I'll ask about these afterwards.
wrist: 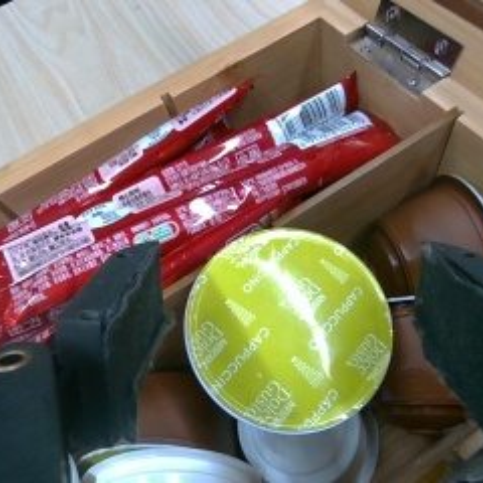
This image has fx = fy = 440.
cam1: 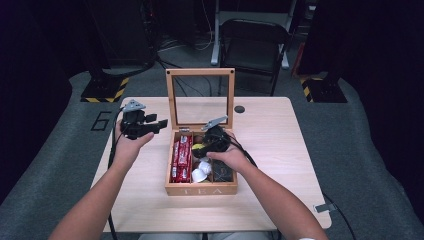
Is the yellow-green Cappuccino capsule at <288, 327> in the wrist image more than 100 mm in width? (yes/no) no
